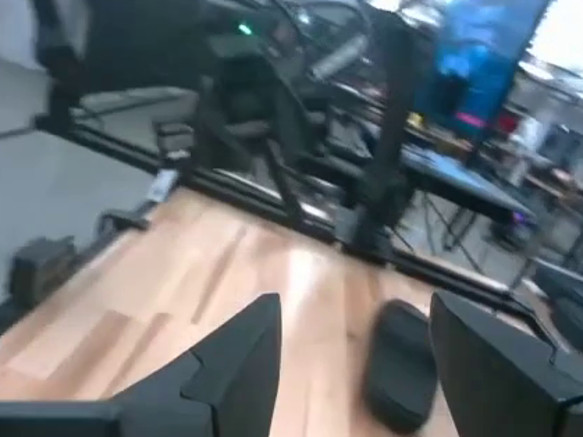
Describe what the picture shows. A blurry view past a dark gripper's fingers shows a wooden tabletop with a rounded black object on it, a black frame along its edge, and a cluttered room behind.
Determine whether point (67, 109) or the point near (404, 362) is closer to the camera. point near (404, 362)
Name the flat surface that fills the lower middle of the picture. A wooden tabletop
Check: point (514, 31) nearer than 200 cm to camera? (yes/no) yes
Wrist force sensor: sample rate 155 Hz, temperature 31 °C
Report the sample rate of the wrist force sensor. 155 Hz
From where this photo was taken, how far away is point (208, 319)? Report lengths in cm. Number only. 52.2
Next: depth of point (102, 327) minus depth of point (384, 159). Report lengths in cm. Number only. -34.0
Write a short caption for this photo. Gripper above a wooden workbench
